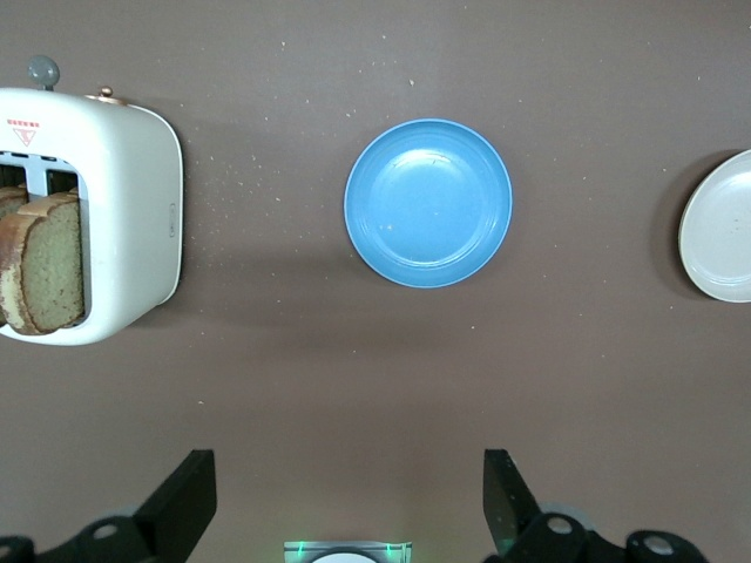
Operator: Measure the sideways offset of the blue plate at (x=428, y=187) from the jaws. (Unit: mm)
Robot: right 69 millimetres
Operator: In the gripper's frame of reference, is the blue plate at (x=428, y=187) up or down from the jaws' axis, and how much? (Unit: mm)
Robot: up 148 millimetres
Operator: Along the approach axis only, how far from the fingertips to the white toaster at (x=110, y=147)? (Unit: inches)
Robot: ~9 inches
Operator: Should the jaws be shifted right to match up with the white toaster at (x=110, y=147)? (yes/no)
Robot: no
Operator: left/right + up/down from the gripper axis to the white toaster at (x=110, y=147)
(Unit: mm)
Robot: left 218 millimetres, up 161 millimetres
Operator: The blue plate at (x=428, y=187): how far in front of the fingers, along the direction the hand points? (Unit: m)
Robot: ~0.40 metres
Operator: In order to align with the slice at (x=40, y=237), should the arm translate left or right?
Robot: left
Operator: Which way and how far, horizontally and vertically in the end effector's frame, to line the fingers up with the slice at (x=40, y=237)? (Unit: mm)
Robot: left 247 millimetres, up 84 millimetres
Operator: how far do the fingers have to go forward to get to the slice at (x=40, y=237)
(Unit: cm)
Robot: ~18 centimetres
